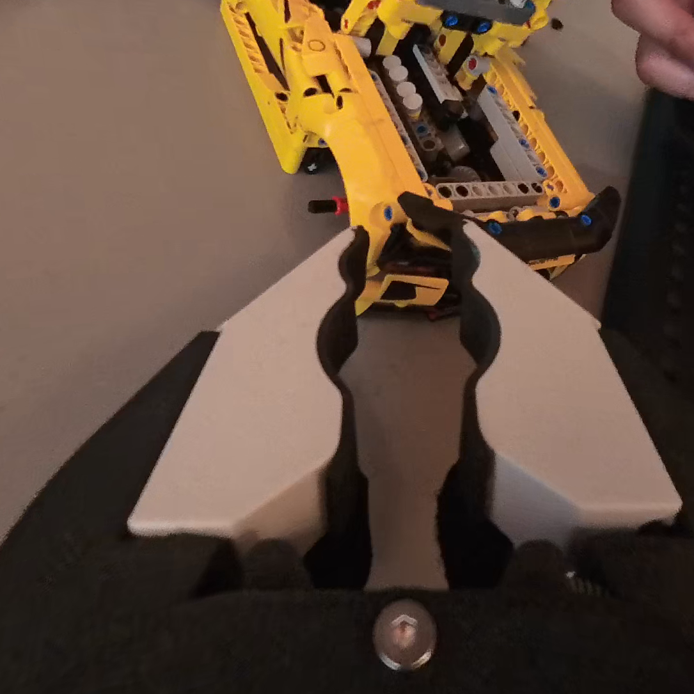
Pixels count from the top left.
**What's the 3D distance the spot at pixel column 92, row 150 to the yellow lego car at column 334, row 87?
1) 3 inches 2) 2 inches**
1) 3 inches

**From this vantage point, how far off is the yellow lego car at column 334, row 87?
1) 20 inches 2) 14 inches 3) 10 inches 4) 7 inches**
4) 7 inches

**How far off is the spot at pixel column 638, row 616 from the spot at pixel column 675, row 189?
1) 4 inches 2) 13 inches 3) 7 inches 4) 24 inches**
2) 13 inches

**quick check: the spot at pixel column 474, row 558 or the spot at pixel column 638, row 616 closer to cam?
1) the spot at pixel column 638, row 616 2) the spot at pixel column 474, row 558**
1) the spot at pixel column 638, row 616

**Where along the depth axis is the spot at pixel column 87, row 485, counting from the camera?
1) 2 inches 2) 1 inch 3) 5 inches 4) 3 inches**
4) 3 inches

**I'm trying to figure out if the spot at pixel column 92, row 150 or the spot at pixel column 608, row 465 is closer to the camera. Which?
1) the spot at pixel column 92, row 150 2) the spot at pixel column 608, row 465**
2) the spot at pixel column 608, row 465

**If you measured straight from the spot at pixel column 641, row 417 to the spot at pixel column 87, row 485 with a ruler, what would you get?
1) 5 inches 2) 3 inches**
2) 3 inches

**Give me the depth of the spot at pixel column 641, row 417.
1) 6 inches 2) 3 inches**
2) 3 inches

